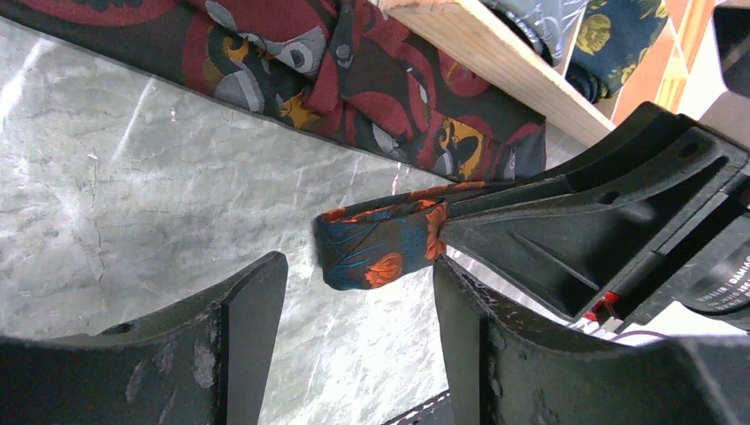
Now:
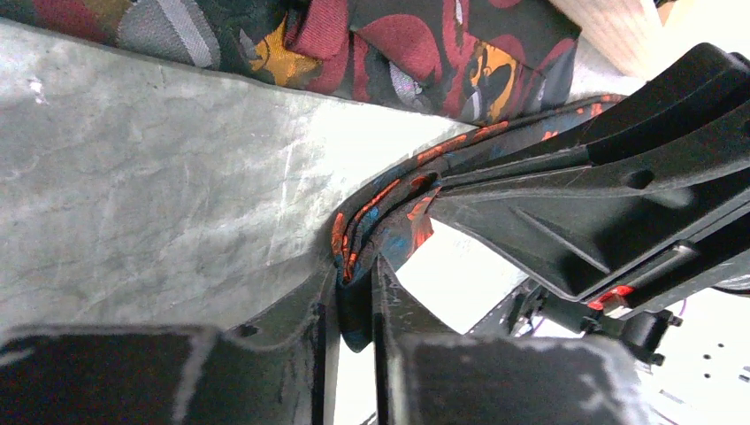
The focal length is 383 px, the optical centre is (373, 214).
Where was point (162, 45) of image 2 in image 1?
[235, 97]
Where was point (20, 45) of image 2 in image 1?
[172, 93]
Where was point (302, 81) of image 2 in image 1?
[311, 126]
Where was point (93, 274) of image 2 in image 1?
[174, 223]
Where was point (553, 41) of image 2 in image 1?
[517, 123]
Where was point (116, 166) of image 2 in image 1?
[199, 161]
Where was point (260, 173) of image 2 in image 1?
[280, 183]
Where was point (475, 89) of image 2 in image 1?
[445, 151]
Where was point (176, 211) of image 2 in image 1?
[226, 195]
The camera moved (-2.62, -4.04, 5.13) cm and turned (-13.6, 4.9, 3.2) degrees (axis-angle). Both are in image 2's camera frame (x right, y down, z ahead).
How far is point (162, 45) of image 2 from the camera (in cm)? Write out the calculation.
In image 1: (235, 97)
Lens distortion: small
Corrected for the turn = (235, 97) rotated by (13.6, -4.9, -3.2) degrees = (168, -9)
Disparity in y = -9 - 45 = -54 px
Pixels from centre = -9 - 214 = -223 px
Depth = (focal length * move down - pixels from centre * move ahead) / disparity = (383 * (-4.04) - (-223) * 5.13) / (-54) = (-1547.32 - (-1143.99)) / (-54) = -403.33 / (-54) = 7.5 cm
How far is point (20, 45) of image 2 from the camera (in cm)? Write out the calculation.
In image 1: (172, 93)
Lens distortion: small
Corrected for the turn = (172, 93) rotated by (13.6, -4.9, -3.2) degrees = (91, -13)
Disparity in x = 91 - 20 = 71 px
Pixels from centre = 91 - 373 = -282 px
Depth = (focal length * move right - pixels from centre * move ahead) / disparity = (383 * (-2.62) - (-282) * 5.13) / 71 = (-1003.46 - (-1446.66)) / 71 = 443.2 / 71 = 6.2 cm
